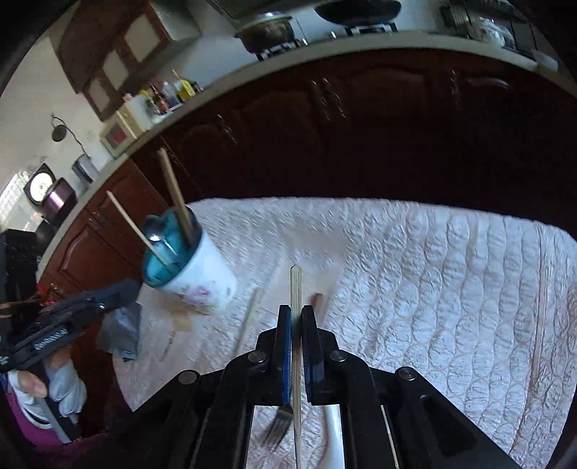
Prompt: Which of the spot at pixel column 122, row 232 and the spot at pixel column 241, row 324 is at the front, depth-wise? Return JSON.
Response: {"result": "spot at pixel column 241, row 324"}

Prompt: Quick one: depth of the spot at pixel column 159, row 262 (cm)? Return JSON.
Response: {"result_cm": 31.5}

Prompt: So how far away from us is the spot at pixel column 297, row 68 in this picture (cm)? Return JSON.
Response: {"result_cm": 50.6}

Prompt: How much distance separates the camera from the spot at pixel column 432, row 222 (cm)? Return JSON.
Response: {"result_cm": 23.0}

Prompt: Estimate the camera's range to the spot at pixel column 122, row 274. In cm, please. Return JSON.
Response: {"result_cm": 105.6}

